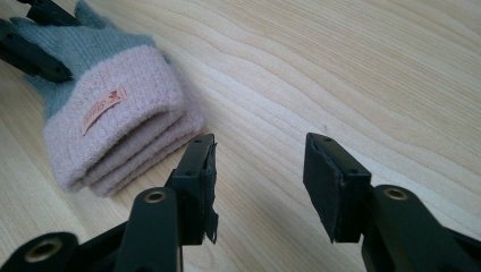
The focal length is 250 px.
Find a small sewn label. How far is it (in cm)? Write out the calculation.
Location: (116, 96)
Edges: (81, 125), (124, 89)
Size in pixels = sqrt((124 - 81)^2 + (125 - 89)^2) = 56 px
Physical size: about 2.9 cm
Distance = focal length * physical size / size in pixels = 250 * 2.9 / 56 = 12.9 cm
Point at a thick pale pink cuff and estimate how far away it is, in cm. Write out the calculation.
Location: (92, 156)
Edges: (52, 166), (177, 77)
Size in pixels = sqrt((177 - 52)^2 + (166 - 77)^2) = 153 px
Physical size: about 8.2 cm
Distance = focal length * physical size / size in pixels = 250 * 8.2 / 153 = 13.4 cm
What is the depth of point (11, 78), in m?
0.19
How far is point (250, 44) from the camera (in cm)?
18.9
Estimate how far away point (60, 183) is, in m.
0.12
